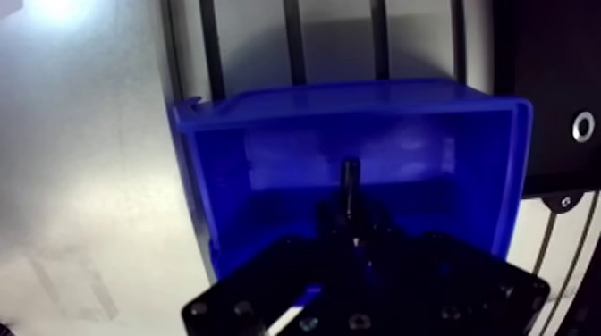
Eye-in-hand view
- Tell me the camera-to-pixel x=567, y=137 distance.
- The depth is 18.5 cm.
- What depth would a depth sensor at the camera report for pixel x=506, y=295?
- The depth is 9.5 cm.
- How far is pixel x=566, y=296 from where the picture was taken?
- 24.7 cm from the camera.
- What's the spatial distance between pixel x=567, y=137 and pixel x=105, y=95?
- They're about 32.2 cm apart.
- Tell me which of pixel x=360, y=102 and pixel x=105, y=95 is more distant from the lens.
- It would be pixel x=105, y=95.
